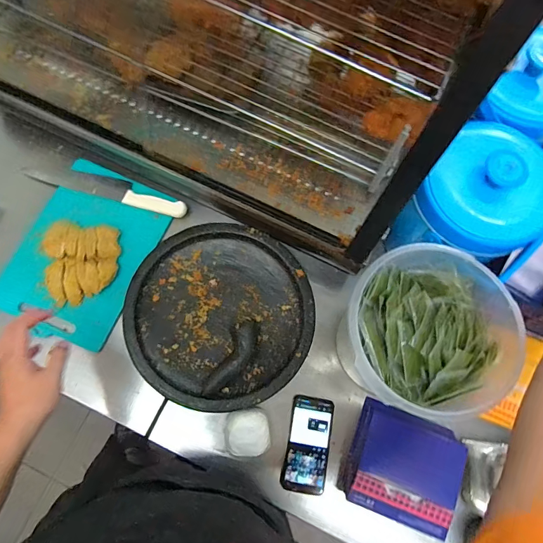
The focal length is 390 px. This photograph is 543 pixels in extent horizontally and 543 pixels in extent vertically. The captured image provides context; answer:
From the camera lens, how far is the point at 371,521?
755 mm

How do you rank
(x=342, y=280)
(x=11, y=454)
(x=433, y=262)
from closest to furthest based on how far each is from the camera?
(x=11, y=454) < (x=433, y=262) < (x=342, y=280)

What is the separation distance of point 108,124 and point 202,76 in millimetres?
202

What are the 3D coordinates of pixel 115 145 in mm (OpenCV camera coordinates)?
(-309, -249, 770)

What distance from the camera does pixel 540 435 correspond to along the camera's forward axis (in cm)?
43.0

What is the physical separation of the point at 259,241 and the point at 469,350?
41.5 cm

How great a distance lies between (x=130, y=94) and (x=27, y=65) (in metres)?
0.221

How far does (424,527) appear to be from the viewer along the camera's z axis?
644mm

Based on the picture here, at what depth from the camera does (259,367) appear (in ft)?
2.345

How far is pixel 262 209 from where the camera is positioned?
734 mm

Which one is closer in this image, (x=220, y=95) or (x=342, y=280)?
(x=220, y=95)

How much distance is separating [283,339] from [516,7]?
55.4 cm

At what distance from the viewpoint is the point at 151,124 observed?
2.422 ft

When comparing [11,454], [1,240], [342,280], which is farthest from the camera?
[1,240]

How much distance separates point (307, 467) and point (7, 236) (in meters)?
1.116

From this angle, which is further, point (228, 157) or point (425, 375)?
point (228, 157)

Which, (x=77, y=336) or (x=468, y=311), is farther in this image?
(x=77, y=336)

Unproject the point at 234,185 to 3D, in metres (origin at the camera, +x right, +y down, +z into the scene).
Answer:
(-0.069, -0.158, 0.723)

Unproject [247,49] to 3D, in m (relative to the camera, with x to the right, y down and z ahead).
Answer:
(-0.043, -0.391, 0.698)

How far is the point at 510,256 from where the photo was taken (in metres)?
0.680

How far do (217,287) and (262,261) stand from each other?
10.2 centimetres

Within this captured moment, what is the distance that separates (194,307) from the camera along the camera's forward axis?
0.749m

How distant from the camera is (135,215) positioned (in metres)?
0.820
